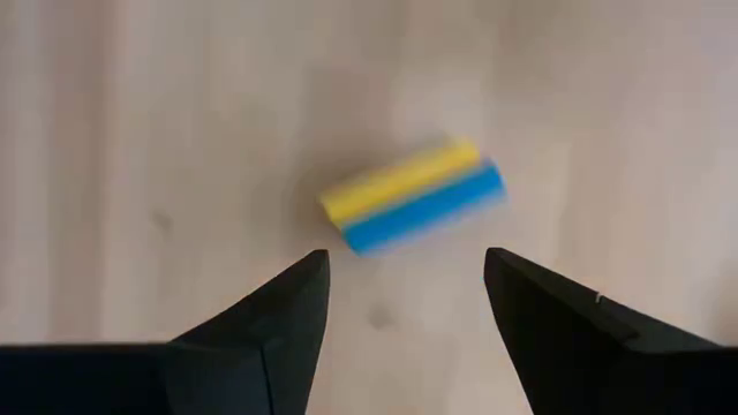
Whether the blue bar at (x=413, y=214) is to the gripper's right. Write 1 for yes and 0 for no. 1
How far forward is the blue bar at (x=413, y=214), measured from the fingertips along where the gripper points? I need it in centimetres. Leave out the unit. 6.1
